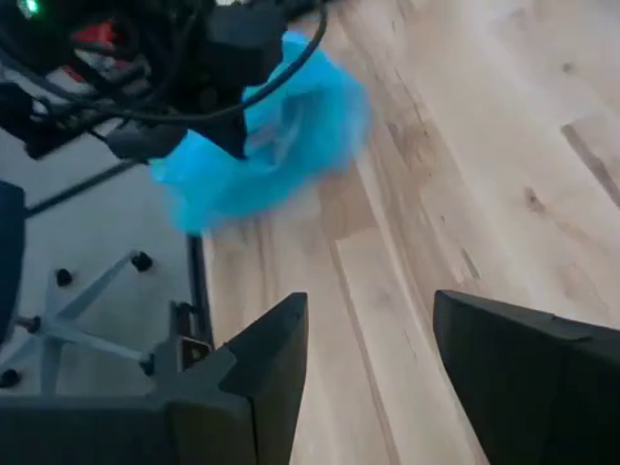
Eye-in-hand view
What depth does the camera see the paler sky-blue plastic bag near <260, 129> at?
43 cm.
Quick one: depth of the spot at pixel <45, 137>?
65 cm.
The spot at pixel <140, 332> is how far from the camera?
142 cm.
Depth of the spot at pixel <255, 255> minus depth of the spot at pixel <528, 362>?
36 cm.
